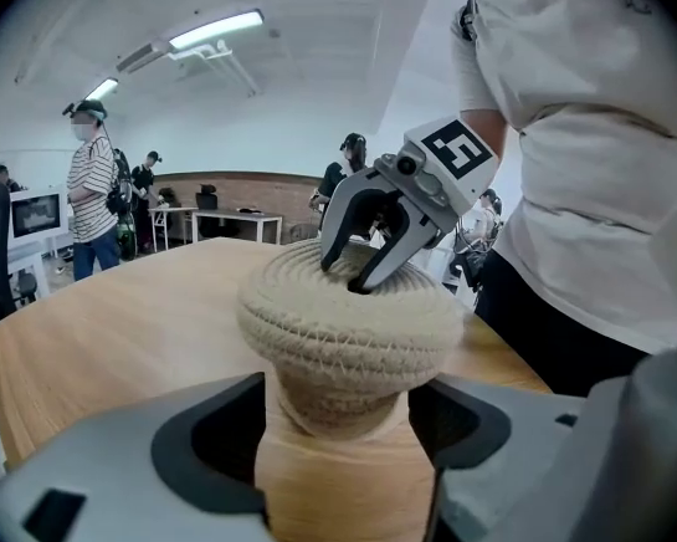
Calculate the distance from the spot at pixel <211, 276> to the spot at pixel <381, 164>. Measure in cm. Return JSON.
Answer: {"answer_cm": 37.4}
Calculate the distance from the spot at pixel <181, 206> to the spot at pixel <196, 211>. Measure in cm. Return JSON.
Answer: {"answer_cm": 145.1}
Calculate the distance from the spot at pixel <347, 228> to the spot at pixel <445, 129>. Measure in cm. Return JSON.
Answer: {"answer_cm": 12.3}
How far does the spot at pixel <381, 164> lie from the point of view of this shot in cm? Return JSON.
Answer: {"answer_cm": 15.0}
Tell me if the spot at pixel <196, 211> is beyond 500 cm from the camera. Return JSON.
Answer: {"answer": false}
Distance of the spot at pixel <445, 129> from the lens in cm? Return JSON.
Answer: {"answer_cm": 12.9}
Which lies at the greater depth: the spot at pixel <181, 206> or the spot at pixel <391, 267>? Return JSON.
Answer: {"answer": "spot at pixel <181, 206>"}
